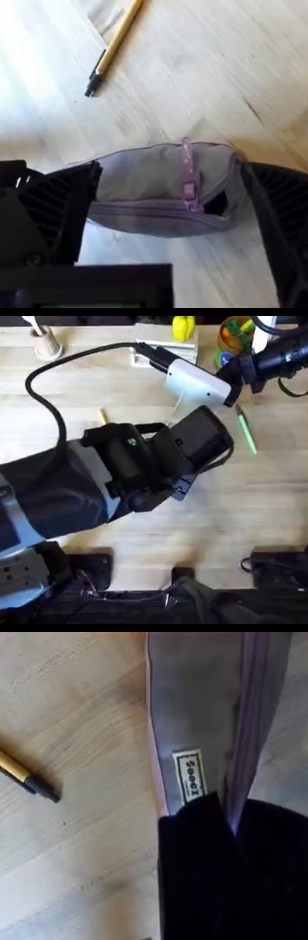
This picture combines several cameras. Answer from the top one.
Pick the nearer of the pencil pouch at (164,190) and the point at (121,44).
The pencil pouch at (164,190), I think.
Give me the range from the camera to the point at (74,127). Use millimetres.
It's roughly 419 millimetres from the lens.
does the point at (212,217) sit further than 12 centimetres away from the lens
Yes.
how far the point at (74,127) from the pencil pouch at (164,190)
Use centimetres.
That's roughly 20.7 centimetres.
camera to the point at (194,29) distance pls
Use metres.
It's about 0.359 metres away.
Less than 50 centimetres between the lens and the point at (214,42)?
Yes.
